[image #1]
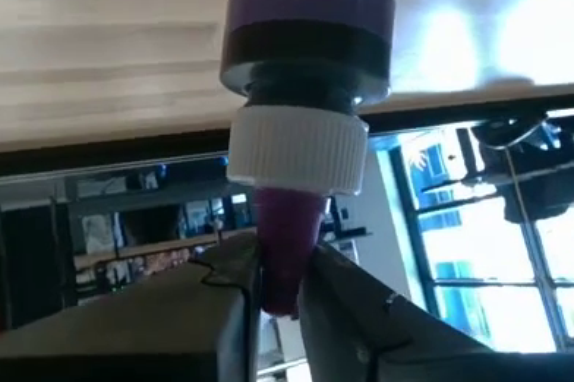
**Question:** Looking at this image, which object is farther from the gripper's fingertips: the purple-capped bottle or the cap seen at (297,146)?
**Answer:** the purple-capped bottle

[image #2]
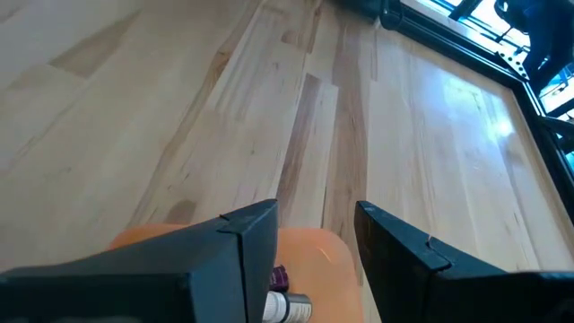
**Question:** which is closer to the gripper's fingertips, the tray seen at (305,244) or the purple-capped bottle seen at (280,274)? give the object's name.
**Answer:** the tray

